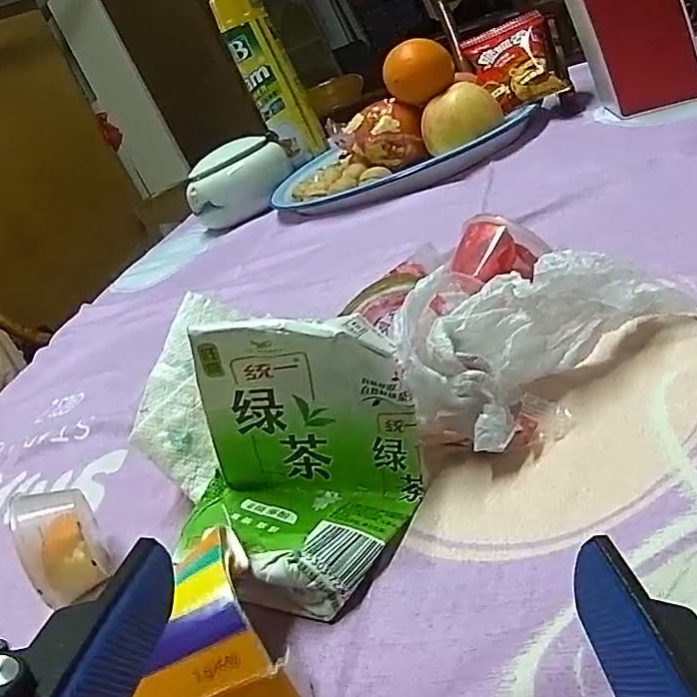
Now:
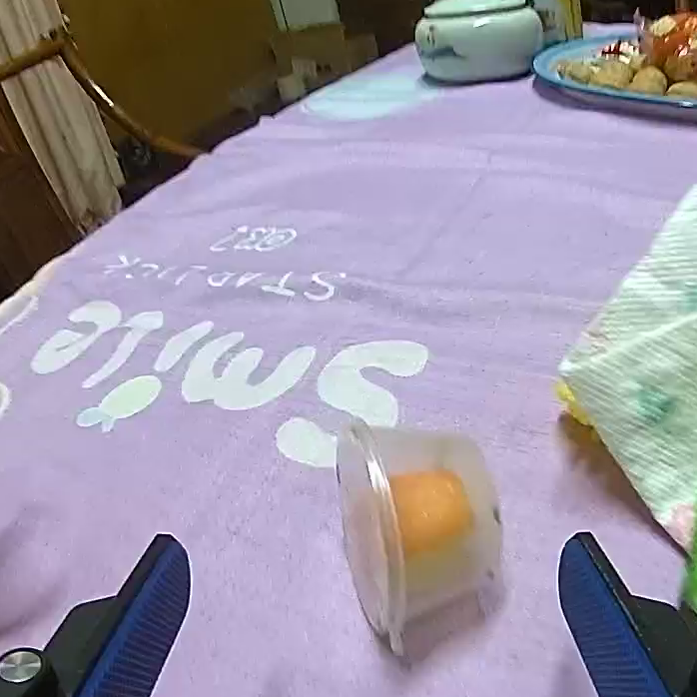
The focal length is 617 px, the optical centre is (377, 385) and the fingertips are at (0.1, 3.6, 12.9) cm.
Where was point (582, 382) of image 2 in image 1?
[143, 442]
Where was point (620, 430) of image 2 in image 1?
[166, 464]
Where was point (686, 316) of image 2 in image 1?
[185, 380]
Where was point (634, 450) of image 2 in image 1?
[179, 474]
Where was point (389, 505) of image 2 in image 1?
[38, 546]
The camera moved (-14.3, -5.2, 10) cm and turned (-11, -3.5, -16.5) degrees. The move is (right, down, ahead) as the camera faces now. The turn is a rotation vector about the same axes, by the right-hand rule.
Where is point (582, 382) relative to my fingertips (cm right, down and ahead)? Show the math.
In image 1: (143, 442)
Lens distortion: small
Corrected for the turn = (143, 442) rotated by (11, 3.5, 16.5) degrees = (193, 262)
Parallax in x = 193 - 582 = -389 px
Pixels from centre = 193 - 377 = -184 px
Depth = (focal length * move right - pixels from centre * move ahead) / parallax = (617 * (-14.3) - (-184) * 10) / (-389) = (-8823.1 - (-1840)) / (-389) = -6983.1 / (-389) = 18.0 cm
Right of the camera: about 6.2 cm
Down from the camera: about -0.1 cm
From the fingertips = (right, down, depth) - fingertips = (6.2, -0.1, 18.0) - (0.1, 3.6, 12.9) = (6.1, -3.7, 5.1) cm
Between the fingers? no
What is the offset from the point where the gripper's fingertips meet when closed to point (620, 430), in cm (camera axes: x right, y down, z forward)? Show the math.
In image 1: (166, 464)
Lens distortion: significant, but it mostly cancels in the depth
Corrected for the turn = (166, 464) rotated by (11, 3.5, 16.5) degrees = (210, 289)
Parallax in x = 210 - 620 = -410 px
Pixels from centre = 210 - 377 = -167 px
Depth = (focal length * move right - pixels from centre * move ahead) / parallax = (617 * (-14.3) - (-167) * 10) / (-410) = (-8823.1 - (-1670)) / (-410) = -7153.1 / (-410) = 17.4 cm
Right of the camera: about 7.3 cm
Down from the camera: about 1.3 cm
From the fingertips = (right, down, depth) - fingertips = (7.3, 1.3, 17.4) - (0.1, 3.6, 12.9) = (7.2, -2.3, 4.5) cm
Between the fingers? no
